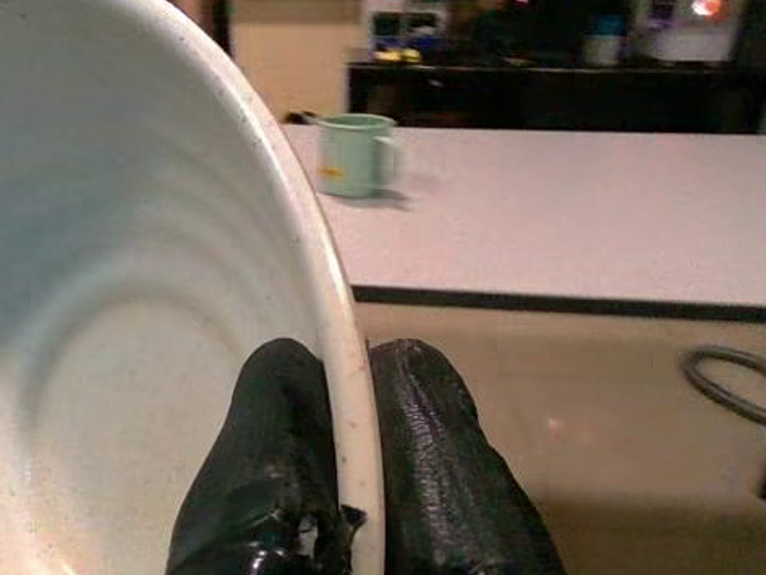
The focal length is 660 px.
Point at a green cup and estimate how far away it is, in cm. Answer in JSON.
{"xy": [357, 146], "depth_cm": 77.6}
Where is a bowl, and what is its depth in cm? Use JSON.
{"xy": [47, 219], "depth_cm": 13.5}
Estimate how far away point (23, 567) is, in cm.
14.0
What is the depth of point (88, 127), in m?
0.118
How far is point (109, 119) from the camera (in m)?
0.113
